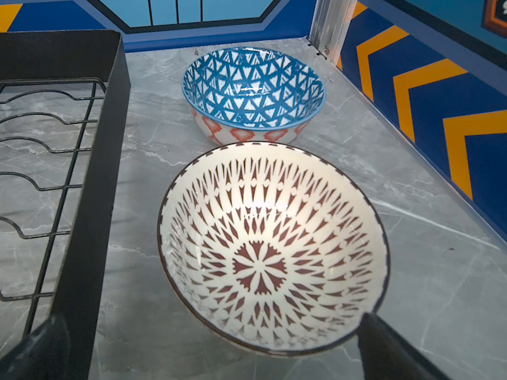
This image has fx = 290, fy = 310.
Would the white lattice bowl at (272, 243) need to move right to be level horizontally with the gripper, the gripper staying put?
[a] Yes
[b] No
b
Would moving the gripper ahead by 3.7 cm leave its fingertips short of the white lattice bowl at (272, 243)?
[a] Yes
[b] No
a
